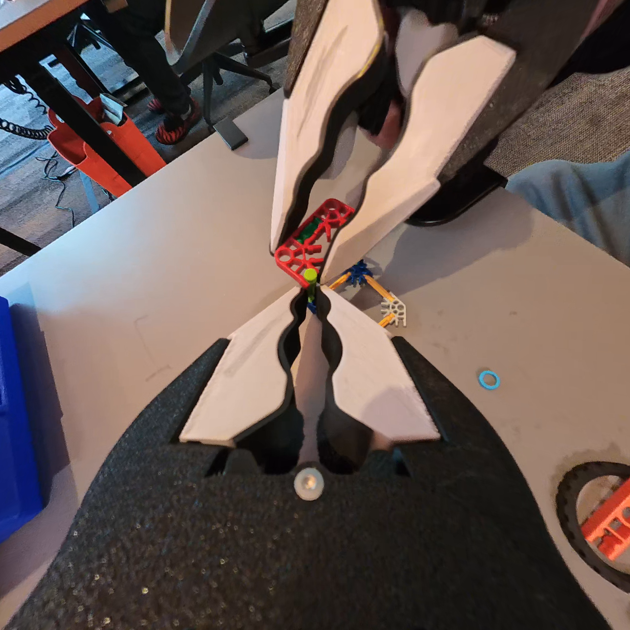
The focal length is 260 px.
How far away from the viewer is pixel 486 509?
0.051m

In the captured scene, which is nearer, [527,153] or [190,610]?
[190,610]

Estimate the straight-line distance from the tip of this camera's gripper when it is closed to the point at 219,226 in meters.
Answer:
0.117

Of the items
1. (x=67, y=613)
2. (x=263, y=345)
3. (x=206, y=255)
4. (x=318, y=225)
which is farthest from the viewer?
(x=206, y=255)

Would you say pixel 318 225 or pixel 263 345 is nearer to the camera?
pixel 263 345

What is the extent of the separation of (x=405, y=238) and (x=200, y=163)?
0.206 meters

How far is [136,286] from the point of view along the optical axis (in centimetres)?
21.2

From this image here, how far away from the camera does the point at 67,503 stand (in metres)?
0.160

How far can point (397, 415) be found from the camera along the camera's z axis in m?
0.068

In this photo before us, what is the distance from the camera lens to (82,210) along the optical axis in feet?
4.737

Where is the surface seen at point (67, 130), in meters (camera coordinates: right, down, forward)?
(-1.223, -0.912, 1.304)

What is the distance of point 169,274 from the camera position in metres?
0.209

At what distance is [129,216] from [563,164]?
0.517m

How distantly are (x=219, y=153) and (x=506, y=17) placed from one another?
23.3 centimetres

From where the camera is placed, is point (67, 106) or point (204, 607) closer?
point (204, 607)

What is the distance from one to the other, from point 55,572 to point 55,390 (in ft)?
0.684

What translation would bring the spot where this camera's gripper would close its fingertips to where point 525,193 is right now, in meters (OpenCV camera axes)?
(0.282, -0.147, 0.202)

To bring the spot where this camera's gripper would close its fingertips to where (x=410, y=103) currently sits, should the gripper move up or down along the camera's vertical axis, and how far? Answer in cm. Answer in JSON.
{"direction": "up", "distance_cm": 6.2}

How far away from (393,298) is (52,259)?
30.5 cm

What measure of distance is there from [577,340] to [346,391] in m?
0.142

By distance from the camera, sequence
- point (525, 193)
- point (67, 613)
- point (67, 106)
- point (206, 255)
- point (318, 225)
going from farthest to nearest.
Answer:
point (67, 106) → point (525, 193) → point (206, 255) → point (318, 225) → point (67, 613)

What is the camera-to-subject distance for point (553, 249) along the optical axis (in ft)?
0.511

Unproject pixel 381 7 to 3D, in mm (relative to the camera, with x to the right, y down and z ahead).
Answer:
(25, -118, 102)

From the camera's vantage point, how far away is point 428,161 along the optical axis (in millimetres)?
98

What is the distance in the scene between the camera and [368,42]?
0.315 ft

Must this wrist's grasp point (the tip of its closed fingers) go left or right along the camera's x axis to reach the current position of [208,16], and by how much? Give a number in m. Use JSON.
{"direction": "left", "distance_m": 0.061}

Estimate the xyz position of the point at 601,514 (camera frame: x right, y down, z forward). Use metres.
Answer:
(0.117, 0.081, 0.108)
